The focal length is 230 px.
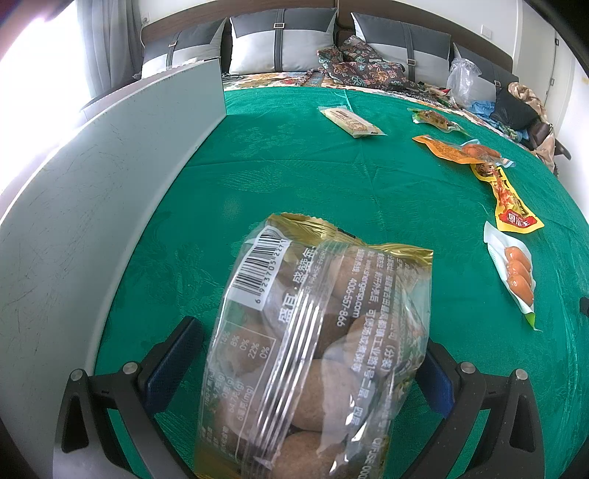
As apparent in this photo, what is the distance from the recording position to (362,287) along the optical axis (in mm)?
64

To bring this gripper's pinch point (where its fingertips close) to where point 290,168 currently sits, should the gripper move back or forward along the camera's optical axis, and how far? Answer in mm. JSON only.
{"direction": "forward", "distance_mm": 57}

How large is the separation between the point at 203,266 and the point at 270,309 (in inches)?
3.29

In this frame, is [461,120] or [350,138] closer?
[350,138]

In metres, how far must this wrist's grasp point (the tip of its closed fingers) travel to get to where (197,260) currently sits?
0.068

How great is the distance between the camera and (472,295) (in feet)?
0.371

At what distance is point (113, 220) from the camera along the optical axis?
0.112 metres

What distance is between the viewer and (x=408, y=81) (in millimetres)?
607

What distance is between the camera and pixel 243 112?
28.6cm

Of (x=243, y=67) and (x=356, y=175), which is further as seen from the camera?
(x=243, y=67)

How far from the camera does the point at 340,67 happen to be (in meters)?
0.641

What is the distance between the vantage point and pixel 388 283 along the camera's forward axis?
0.211 ft

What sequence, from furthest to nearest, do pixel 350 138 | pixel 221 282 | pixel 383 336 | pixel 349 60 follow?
pixel 349 60 > pixel 350 138 > pixel 221 282 > pixel 383 336

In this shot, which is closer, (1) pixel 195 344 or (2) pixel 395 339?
(2) pixel 395 339

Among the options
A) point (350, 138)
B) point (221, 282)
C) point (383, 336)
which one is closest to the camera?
point (383, 336)

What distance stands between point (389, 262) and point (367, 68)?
94.9cm

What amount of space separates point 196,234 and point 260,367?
11.5 centimetres

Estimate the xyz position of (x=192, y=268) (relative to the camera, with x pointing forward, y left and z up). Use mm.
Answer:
(127, 64, -10)

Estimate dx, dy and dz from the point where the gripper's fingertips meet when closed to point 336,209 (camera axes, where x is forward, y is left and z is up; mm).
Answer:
(26, -28, 66)

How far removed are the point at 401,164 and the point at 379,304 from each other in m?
0.188

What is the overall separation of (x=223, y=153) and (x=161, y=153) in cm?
6.9

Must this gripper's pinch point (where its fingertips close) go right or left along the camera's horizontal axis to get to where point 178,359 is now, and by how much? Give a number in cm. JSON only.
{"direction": "left", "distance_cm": 5.0}

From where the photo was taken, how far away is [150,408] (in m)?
0.051

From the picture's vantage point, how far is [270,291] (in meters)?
0.064

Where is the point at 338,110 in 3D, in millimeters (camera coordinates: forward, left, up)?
(253, -54, 187)

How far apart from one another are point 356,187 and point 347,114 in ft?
0.464

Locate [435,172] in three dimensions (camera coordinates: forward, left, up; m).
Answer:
(0.194, -0.144, 0.084)
